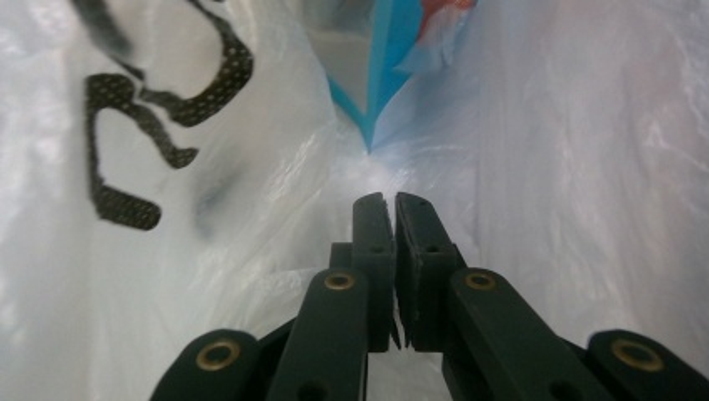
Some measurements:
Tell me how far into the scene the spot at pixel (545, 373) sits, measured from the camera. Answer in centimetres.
4.8
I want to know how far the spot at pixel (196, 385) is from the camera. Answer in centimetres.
5.0
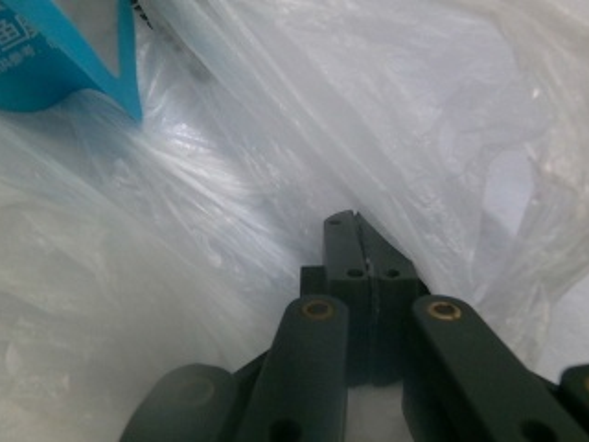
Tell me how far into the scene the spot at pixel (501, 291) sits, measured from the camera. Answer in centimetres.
10.2
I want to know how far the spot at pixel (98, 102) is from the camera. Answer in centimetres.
9.9
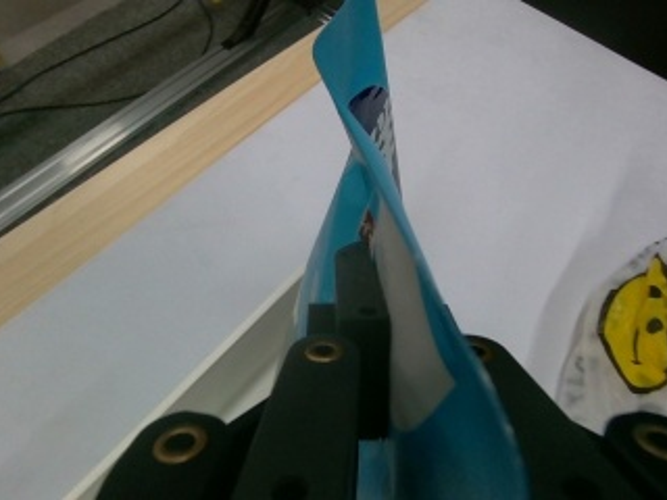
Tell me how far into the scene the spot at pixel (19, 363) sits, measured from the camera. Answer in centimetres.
29.8
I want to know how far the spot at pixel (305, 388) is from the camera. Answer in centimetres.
6.3
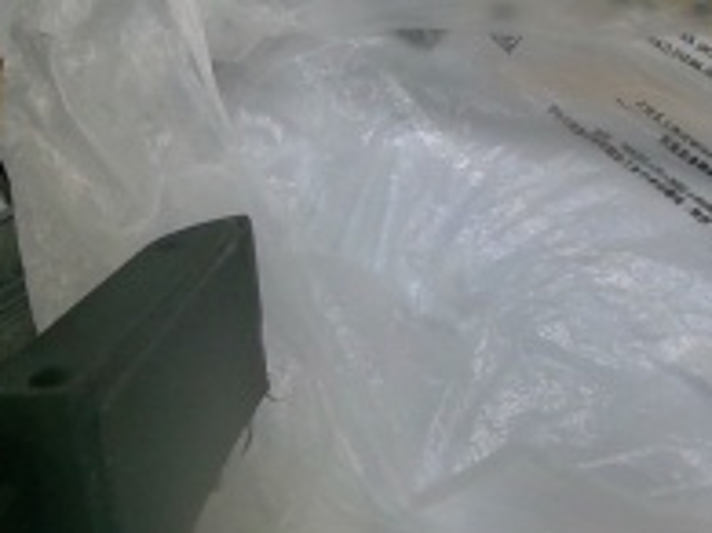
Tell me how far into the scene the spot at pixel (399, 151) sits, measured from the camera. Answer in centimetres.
24.9
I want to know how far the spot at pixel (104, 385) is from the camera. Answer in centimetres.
7.2
